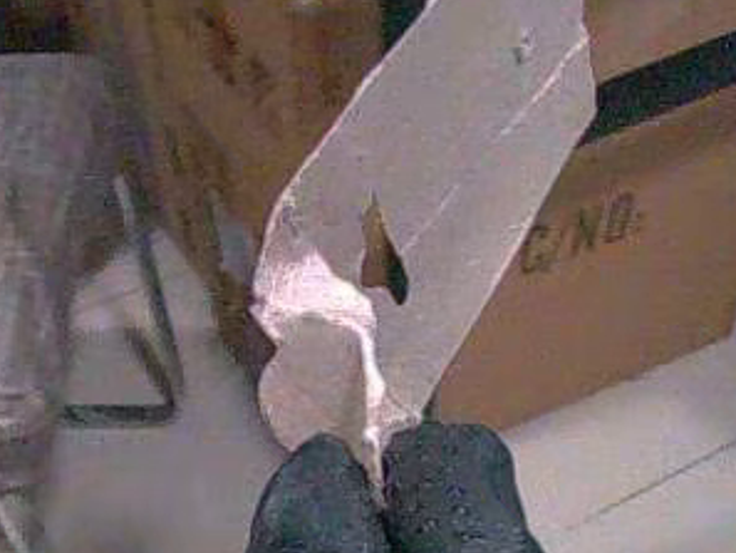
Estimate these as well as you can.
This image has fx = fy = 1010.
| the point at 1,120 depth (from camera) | 681 millimetres |
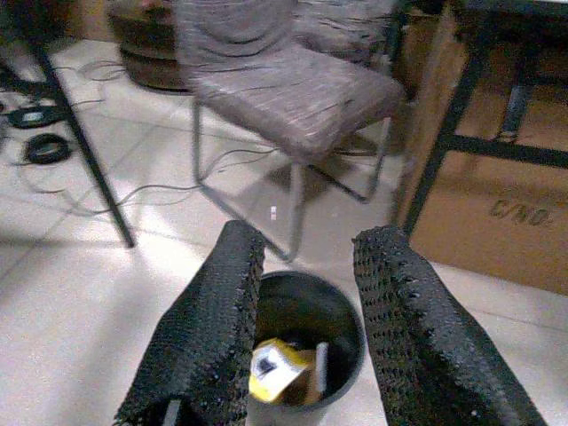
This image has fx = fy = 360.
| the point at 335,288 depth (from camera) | 614 millimetres |
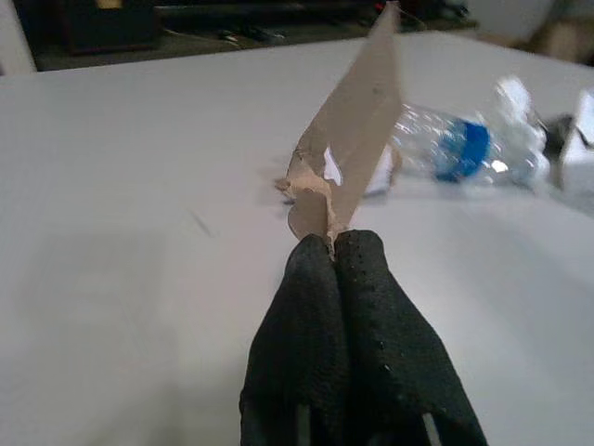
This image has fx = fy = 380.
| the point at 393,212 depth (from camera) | 294 millimetres |
